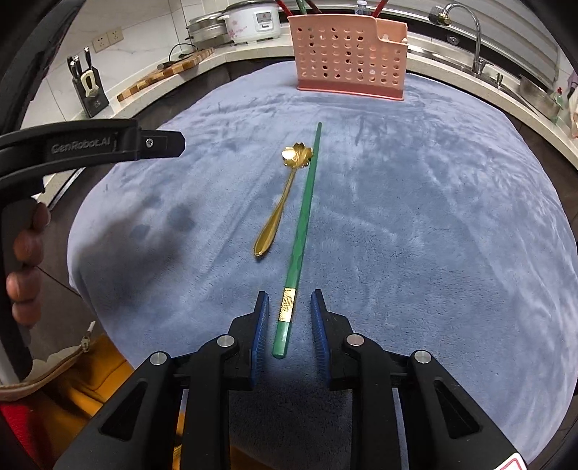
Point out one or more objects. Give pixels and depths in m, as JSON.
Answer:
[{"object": "green chopstick", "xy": [305, 209], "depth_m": 0.162}, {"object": "blue cloth", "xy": [433, 217], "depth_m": 0.146}, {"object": "gold flower-bowled spoon", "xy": [285, 195], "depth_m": 0.175}]

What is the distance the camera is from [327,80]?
0.960 feet

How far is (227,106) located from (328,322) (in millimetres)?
355

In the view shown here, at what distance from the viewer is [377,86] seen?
27.4 centimetres

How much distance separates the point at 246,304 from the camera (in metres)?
0.129

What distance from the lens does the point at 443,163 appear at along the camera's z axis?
17.9 centimetres

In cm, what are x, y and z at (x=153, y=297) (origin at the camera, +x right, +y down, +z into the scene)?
(-9.9, 3.9, 13.7)

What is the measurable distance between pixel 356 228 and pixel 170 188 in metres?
0.183

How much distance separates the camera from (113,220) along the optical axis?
0.624 feet

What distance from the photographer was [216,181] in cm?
19.6

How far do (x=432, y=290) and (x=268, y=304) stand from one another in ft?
0.334

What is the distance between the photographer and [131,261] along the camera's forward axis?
157mm

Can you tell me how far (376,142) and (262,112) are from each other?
0.525 ft

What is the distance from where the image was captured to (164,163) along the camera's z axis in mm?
230

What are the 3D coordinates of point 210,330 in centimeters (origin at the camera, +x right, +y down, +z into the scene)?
(-4.8, 5.3, 12.1)

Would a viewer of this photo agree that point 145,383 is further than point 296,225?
No

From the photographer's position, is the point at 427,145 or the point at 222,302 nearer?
the point at 222,302

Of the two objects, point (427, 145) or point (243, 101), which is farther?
point (243, 101)
